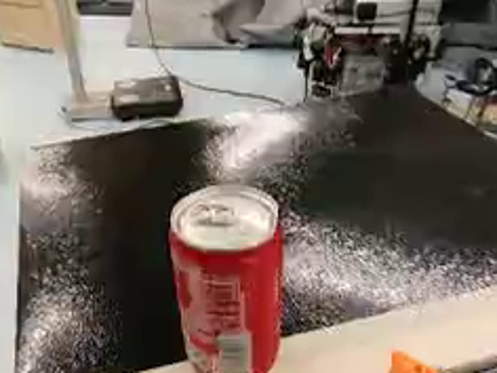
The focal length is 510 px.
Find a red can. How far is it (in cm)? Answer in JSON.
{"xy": [226, 249], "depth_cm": 23.1}
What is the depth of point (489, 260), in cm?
36.7
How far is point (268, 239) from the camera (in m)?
0.23
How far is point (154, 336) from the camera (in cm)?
33.6
